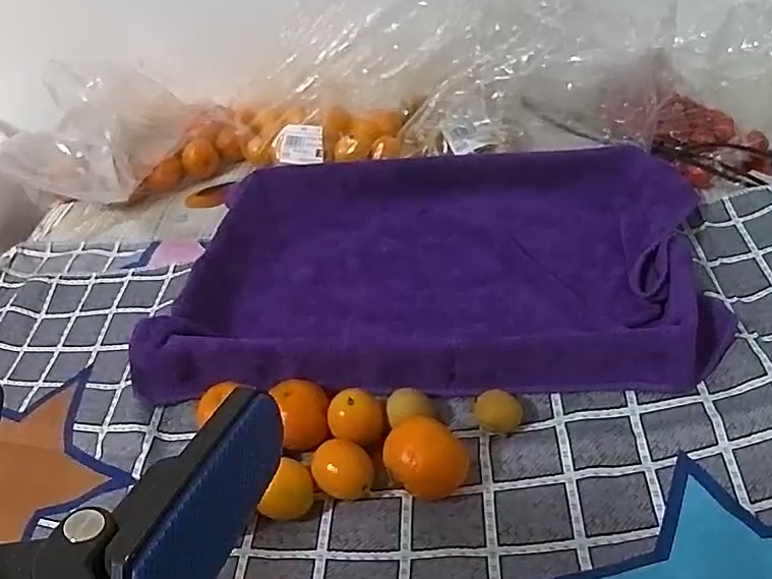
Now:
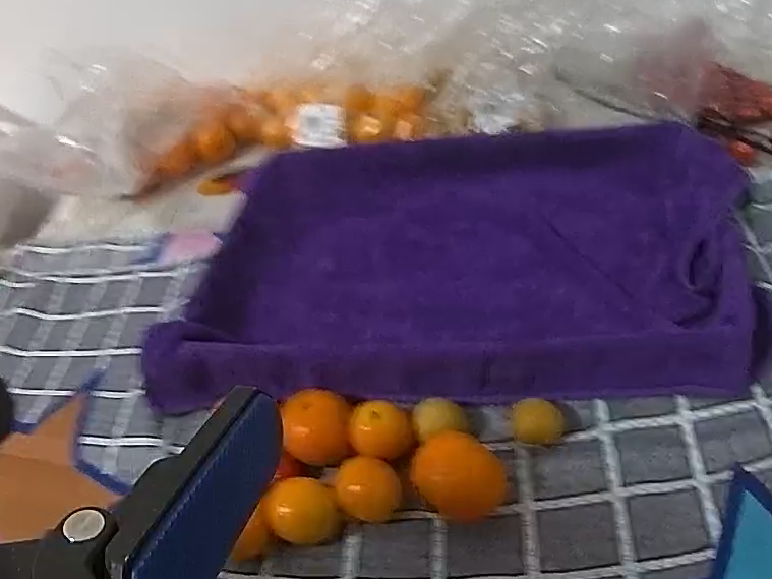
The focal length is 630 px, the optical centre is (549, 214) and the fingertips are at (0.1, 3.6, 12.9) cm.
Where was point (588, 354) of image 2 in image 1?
[546, 352]
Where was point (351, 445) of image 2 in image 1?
[328, 429]
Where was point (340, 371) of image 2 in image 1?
[318, 364]
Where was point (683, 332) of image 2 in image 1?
[633, 333]
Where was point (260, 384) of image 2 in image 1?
[245, 376]
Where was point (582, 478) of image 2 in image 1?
[538, 462]
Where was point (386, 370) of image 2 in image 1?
[361, 365]
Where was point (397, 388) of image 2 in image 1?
[371, 381]
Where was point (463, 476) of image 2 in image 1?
[430, 458]
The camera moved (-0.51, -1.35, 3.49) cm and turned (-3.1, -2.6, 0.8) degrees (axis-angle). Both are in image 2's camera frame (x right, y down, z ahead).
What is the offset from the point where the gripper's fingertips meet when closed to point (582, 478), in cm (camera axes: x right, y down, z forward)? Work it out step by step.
Match in image 1: (538, 462)
Lens distortion: large, but it mostly cancels out here
Without the rotation = (538, 462) rotated by (3.1, 2.6, -0.8) degrees = (570, 423)
Shift in y = 423 - 478 = -55 px
Pixels from centre = 423 - 214 = 209 px
Depth = (focal length * move down - pixels from centre * move ahead) / shift = (630 * (-1.35) - 209 * 3.49) / (-55) = (-850.5 - 729.41) / (-55) = -1579.91 / (-55) = 28.7 cm
Right of the camera ~ 1.6 cm
Down from the camera ~ 12.8 cm
From the fingertips = (right, down, depth) - fingertips = (1.6, 12.8, 28.7) - (0.1, 3.6, 12.9) = (1.5, 9.2, 15.8) cm
Is that point where the fingertips would close? no
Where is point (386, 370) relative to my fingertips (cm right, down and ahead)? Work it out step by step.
Match in image 1: (361, 365)
Lens distortion: small
Without the rotation = (361, 365) rotated by (3.1, 2.6, -0.8) degrees = (396, 330)
Shift in y = 330 - 370 = -40 px
Pixels from centre = 330 - 214 = 116 px
Depth = (focal length * move down - pixels from centre * move ahead) / shift = (630 * (-1.35) - 116 * 3.49) / (-40) = (-850.5 - 404.84) / (-40) = -1255.34 / (-40) = 31.4 cm
Right of the camera ~ -8.6 cm
Down from the camera ~ 8.2 cm
From the fingertips = (right, down, depth) - fingertips = (-8.6, 8.2, 31.4) - (0.1, 3.6, 12.9) = (-8.7, 4.6, 18.5) cm
Is that point where the fingertips would close? no
